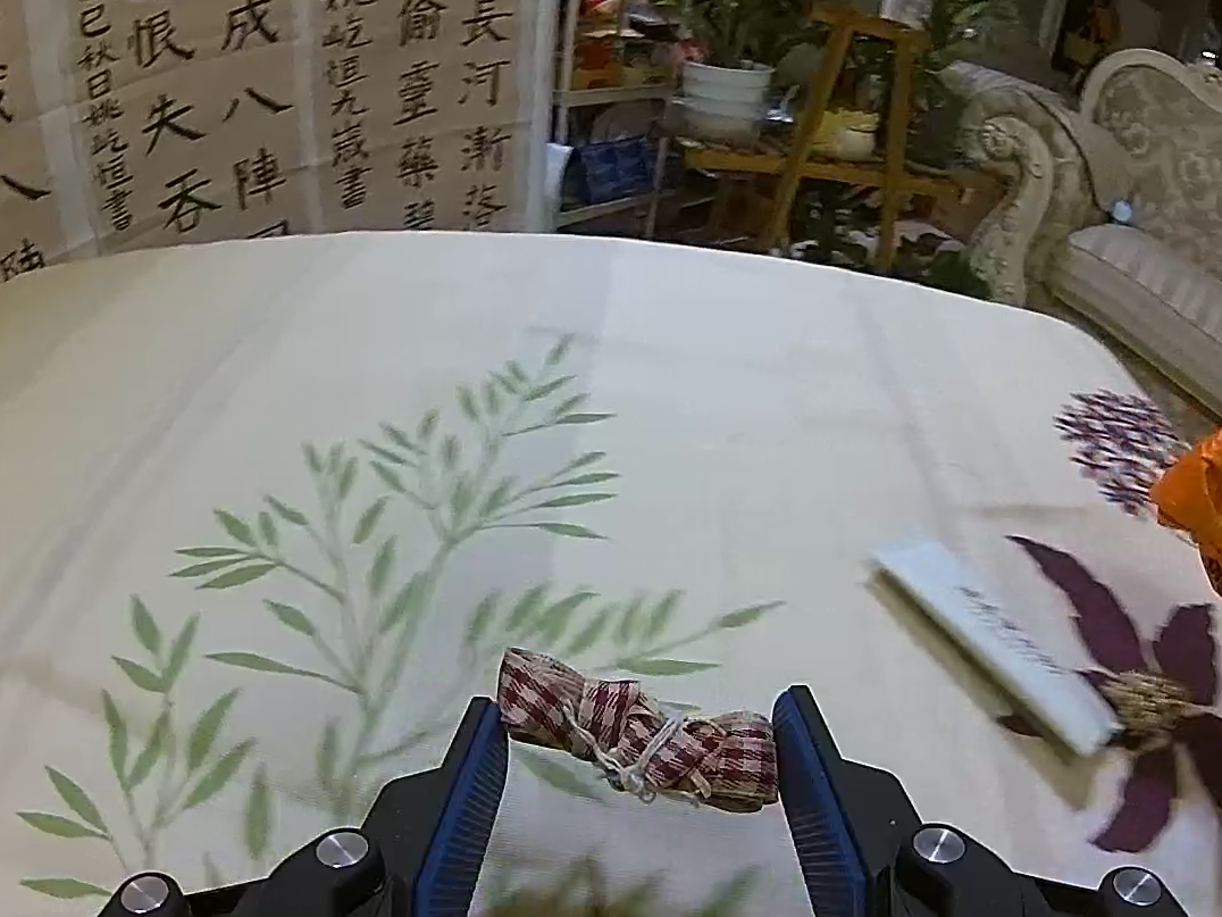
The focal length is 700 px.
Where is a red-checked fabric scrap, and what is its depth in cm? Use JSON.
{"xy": [641, 745], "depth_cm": 11.5}
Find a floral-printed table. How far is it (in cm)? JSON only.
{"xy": [198, 371], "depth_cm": 24.5}
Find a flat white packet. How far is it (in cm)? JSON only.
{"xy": [992, 648], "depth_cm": 17.1}
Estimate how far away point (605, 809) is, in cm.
14.7
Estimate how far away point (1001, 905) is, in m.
0.06
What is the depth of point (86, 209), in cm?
51.3
